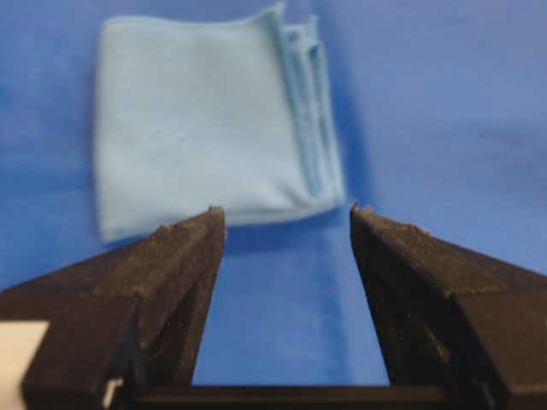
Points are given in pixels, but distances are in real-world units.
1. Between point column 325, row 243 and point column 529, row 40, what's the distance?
roughly 8.4 inches
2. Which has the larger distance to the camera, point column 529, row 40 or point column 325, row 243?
point column 529, row 40
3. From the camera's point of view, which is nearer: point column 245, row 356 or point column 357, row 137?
point column 245, row 356
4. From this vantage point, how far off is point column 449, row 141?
roughly 14.0 inches
